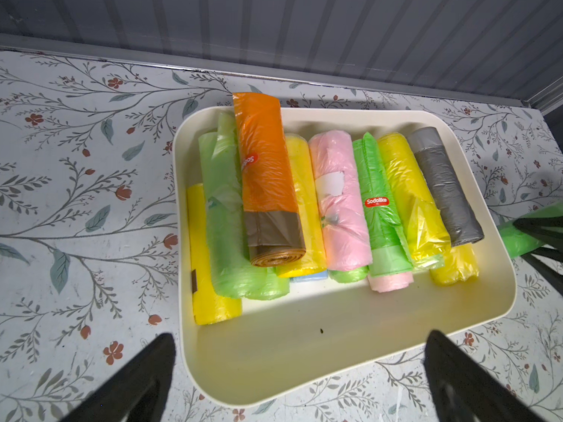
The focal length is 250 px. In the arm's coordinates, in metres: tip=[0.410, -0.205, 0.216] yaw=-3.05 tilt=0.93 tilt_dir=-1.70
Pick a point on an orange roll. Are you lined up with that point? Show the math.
Orange roll: pixel (269, 180)
Where the gripper would land, going straight down: (247, 333)
Error right in the picture: about -0.002 m
Error up in the picture: about 0.106 m
Picture right, in the arm's axes = (cos(yaw), sin(yaw)) = (cos(-3.05), sin(-3.05)) = (-0.996, -0.091)
Picture up, in the arm's axes = (-sin(yaw), cos(yaw)) = (0.091, -0.996)
Move = error right * picture right + error up * picture up = -0.002 * (-0.996, -0.091) + 0.106 * (0.091, -0.996) = (0.012, -0.105) m
Goal = tip + move = (0.410, -0.205) + (0.012, -0.105) = (0.422, -0.310) m
Distance to move = sqrt(0.012^2 + (-0.105)^2) = 0.106 m
Lined up (within 0.02 m)? 0.106 >= 0.02, so no
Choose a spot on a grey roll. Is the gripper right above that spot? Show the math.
Grey roll: pixel (441, 188)
Where the gripper would land, going straight down: (247, 333)
Error right in the picture: about 0.209 m
Error up in the picture: about 0.144 m
Picture right, in the arm's axes = (cos(yaw), sin(yaw)) = (cos(-3.05), sin(-3.05)) = (-0.996, -0.091)
Picture up, in the arm's axes = (-sin(yaw), cos(yaw)) = (0.091, -0.996)
Move = error right * picture right + error up * picture up = 0.209 * (-0.996, -0.091) + 0.144 * (0.091, -0.996) = (-0.195, -0.162) m
Goal = tip + move = (0.410, -0.205) + (-0.195, -0.162) = (0.215, -0.367) m
Distance to move = sqrt((-0.195)^2 + (-0.162)^2) = 0.254 m
Lined up (within 0.02 m)? 0.254 >= 0.02, so no
